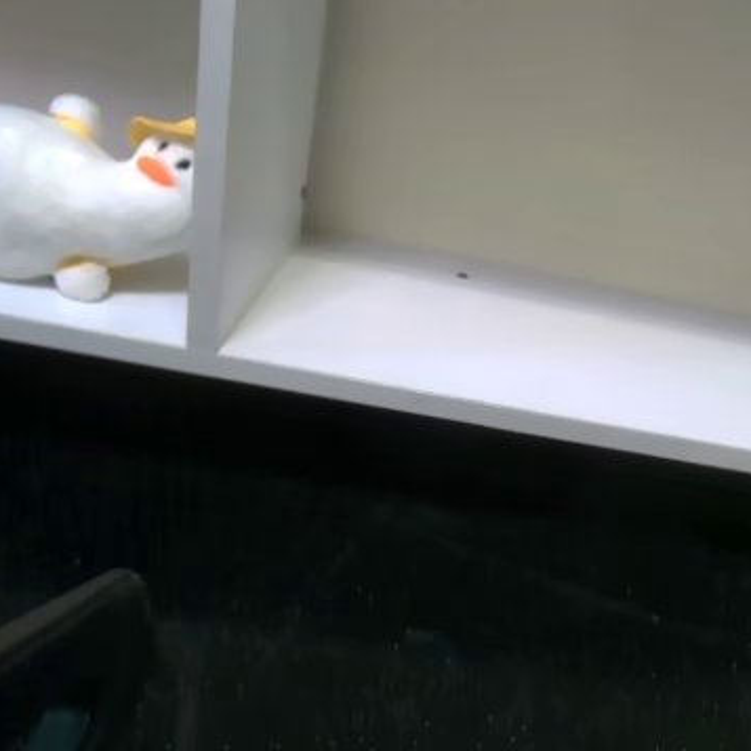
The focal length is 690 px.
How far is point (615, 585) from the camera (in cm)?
35.7
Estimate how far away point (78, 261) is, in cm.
30.8
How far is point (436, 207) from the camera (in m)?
0.456
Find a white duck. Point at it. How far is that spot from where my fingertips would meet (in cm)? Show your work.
Where the fingertips would meet: pixel (482, 590), depth ≈ 9.9 cm
White duck: pixel (32, 194), depth ≈ 28.8 cm
Ahead = object depth - fingertip depth = 28.8 - 9.9 = 18.9 cm
Right of the fingertips ≈ -18.9 cm
Down from the fingertips ≈ -10.8 cm
Straight-line distance = sqrt(ahead^2 + right^2 + down^2) = sqrt(18.9^2 + (-18.9)^2 + (-10.8)^2) = 28.8 cm
